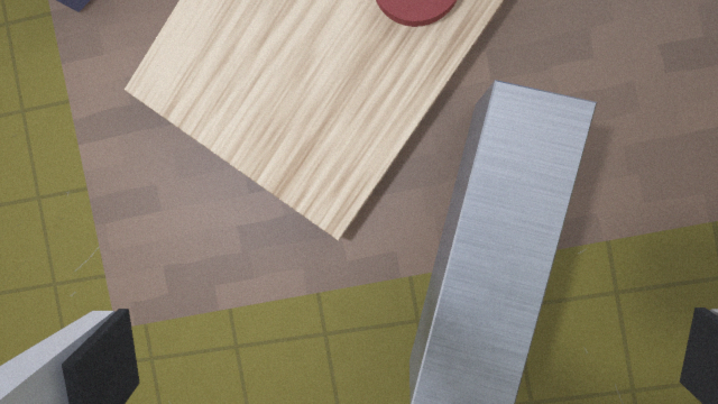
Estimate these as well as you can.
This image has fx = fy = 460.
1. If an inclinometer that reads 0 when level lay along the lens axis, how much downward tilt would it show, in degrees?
roughly 84°
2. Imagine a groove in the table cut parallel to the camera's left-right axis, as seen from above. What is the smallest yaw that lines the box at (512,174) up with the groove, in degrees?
roughly 76°
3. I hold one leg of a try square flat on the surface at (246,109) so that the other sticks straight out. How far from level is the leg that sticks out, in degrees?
roughly 90°
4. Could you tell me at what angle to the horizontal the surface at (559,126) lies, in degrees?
roughly 0°
